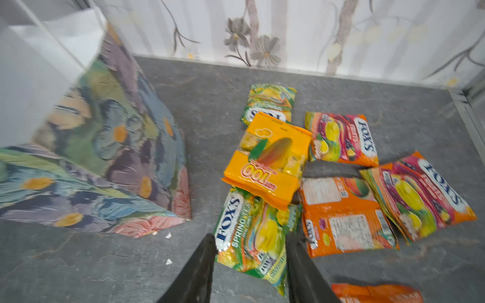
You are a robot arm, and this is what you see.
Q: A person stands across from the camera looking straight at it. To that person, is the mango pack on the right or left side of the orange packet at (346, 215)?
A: right
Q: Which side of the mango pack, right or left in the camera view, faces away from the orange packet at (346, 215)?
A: left
